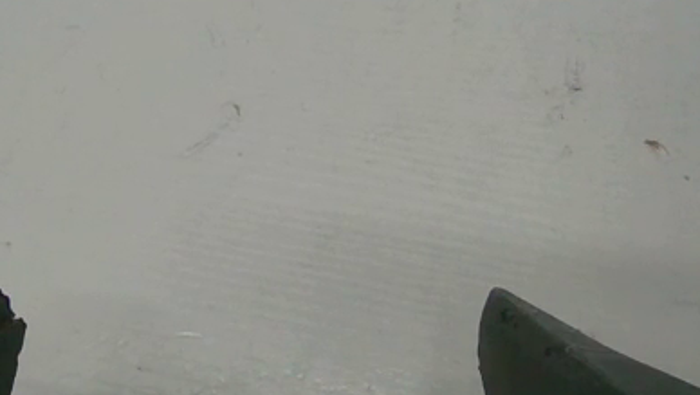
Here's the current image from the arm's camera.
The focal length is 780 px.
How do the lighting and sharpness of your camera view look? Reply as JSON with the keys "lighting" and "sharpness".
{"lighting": "dim", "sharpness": "slightly blurry"}
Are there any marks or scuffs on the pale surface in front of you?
Yes, the pale surface has several small dark marks and scuffs.
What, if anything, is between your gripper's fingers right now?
Nothing that can be seen
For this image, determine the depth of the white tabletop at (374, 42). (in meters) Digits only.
0.239
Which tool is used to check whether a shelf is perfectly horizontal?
A spirit level
